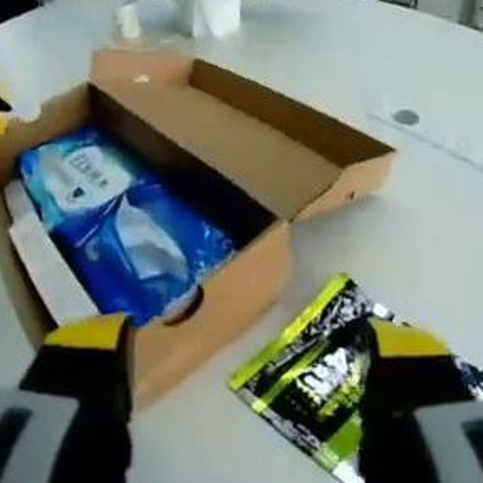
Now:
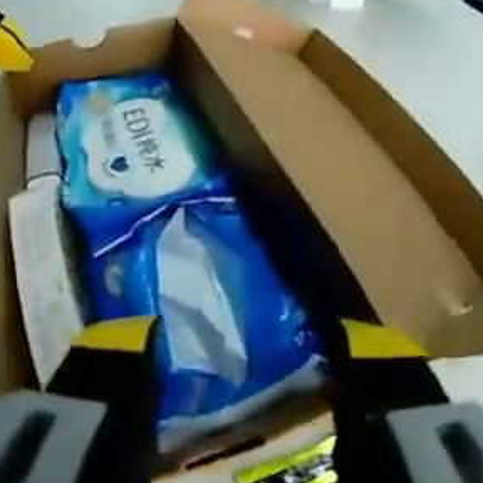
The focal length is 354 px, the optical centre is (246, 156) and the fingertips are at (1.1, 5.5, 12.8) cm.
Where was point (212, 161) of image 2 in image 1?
[142, 169]
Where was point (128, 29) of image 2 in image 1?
[56, 100]
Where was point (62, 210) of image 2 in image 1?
[46, 231]
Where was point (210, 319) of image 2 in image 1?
[156, 245]
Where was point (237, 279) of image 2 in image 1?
[172, 223]
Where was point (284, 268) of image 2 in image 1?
[204, 210]
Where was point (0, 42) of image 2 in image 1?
out of view
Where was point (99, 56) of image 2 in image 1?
[42, 125]
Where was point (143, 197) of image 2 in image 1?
[99, 204]
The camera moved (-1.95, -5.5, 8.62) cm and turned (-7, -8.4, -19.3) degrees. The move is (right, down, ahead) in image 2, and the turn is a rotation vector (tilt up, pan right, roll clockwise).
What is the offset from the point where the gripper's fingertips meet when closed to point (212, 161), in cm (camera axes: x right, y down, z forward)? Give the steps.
In image 1: (142, 169)
Lens distortion: small
Without the rotation = (142, 169) rotated by (7, 8.4, 19.3) degrees = (204, 101)
Disparity in y = 101 - 161 = -60 px
Pixels from centre = 101 - 156 = -55 px
Depth = (focal length * move down - pixels from centre * move ahead) / disparity = (354 * (-5.5) - (-55) * 8.62) / (-60) = (-1947 - (-474.1)) / (-60) = -1472.9 / (-60) = 24.5 cm
Right of the camera = (x - centre x) * depth / focal length = (212 - 246) * 24.5 / 354 = -2.4 cm
Down from the camera = (y - centre y) * depth / focal length = (161 - 156) * 24.5 / 354 = 0.3 cm
From the fingertips = (right, down, depth) - fingertips = (-2.4, 0.3, 24.5) - (1.1, 5.5, 12.8) = (-3.5, -5.2, 11.7) cm
Between the fingers? no
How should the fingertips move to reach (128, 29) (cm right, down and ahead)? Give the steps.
In image 1: (56, 100)
Lens distortion: too large to triangulate
Depth ~ 26.8 cm
Right of the camera ~ -9.8 cm
Down from the camera ~ -10.6 cm
From the fingertips = (right, down, depth) - fingertips = (-9.8, -10.6, 26.8) - (1.1, 5.5, 12.8) = (-10.9, -16.1, 14.0) cm
Between the fingers? no
